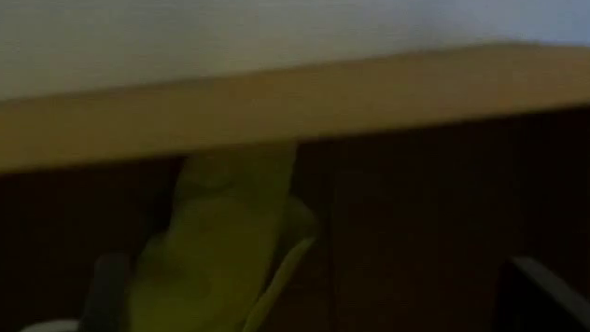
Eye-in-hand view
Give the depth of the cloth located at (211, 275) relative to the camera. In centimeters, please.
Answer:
45.7 cm or so.
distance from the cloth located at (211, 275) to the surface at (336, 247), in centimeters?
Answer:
Somewhere around 9.6 cm.
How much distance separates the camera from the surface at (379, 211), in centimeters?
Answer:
Looks like 50.1 cm.
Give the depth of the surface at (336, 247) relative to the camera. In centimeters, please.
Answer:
Roughly 49.9 cm from the viewpoint.
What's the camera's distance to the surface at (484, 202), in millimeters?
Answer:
Its depth is about 515 mm.
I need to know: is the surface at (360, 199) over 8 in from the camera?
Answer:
yes
